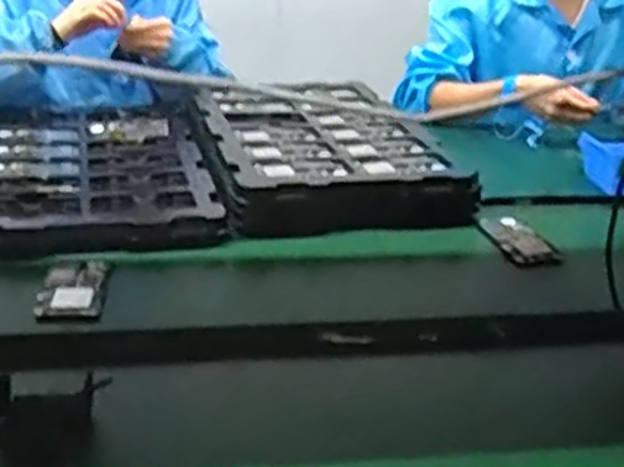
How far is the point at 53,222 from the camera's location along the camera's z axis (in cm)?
101.6

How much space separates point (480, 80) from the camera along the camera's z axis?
4.962 feet

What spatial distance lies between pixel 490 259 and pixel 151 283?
0.424 m

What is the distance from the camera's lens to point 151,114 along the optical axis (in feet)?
4.741

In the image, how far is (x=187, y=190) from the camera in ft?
3.709

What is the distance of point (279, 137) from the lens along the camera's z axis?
127.7 centimetres

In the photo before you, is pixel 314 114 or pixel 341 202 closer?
pixel 341 202

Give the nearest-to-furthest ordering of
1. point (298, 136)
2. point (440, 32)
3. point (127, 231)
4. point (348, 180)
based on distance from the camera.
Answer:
1. point (127, 231)
2. point (348, 180)
3. point (298, 136)
4. point (440, 32)

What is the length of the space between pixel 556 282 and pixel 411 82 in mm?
590

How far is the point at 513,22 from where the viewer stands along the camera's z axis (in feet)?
5.062

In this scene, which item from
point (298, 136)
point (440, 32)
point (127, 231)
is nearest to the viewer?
point (127, 231)

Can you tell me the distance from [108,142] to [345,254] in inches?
17.67

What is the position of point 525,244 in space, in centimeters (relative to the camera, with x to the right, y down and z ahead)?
(27.1, 1.4, 110.1)

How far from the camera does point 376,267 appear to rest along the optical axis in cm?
110.8

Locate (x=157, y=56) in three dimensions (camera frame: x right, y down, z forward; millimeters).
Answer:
(-265, -303, 1476)

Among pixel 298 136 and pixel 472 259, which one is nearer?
pixel 472 259

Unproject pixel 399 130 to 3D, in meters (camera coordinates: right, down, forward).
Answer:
(0.137, -0.161, 1.350)

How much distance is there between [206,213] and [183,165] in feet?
0.688

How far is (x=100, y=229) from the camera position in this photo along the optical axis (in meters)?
1.005

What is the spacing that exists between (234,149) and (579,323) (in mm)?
522

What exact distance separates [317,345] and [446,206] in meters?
0.361

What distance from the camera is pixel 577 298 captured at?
3.410 feet
